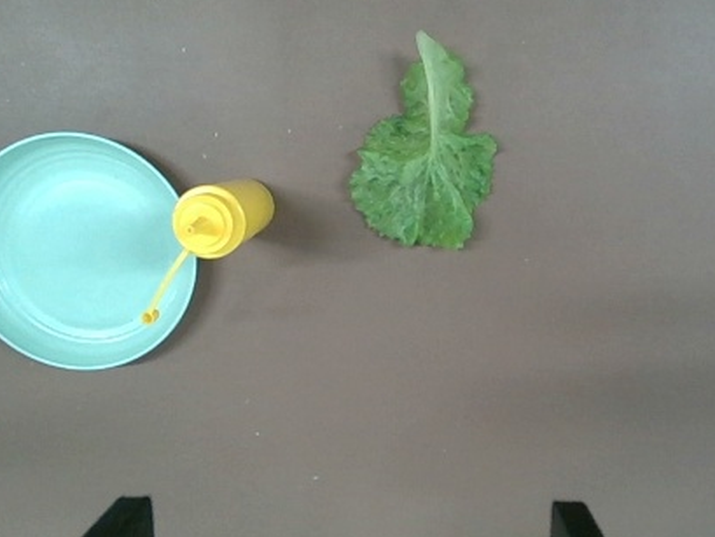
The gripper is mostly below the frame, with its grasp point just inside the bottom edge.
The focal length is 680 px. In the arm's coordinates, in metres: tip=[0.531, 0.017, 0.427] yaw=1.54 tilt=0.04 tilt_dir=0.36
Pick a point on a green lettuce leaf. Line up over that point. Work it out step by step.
Green lettuce leaf: pixel (420, 181)
Going straight down, the gripper lands at: (378, 265)
Error right in the image ≈ 0.036 m
Error up in the image ≈ 0.073 m
Image right, in the arm's axes = (cos(yaw), sin(yaw)) = (cos(1.54), sin(1.54)) = (0.031, 1.000)
Image up, in the arm's axes = (-sin(yaw), cos(yaw)) = (-1.000, 0.031)
Move = error right · image right + error up · image up = 0.036 · (0.031, 1.000) + 0.073 · (-1.000, 0.031) = (-0.072, 0.038) m
Target = tip + move = (0.531, 0.017) + (-0.072, 0.038) = (0.459, 0.055) m
Distance to move = √((-0.072)² + 0.038²) = 0.081 m
Already lined up (within 0.02 m)? 0.081 ≥ 0.02, so no
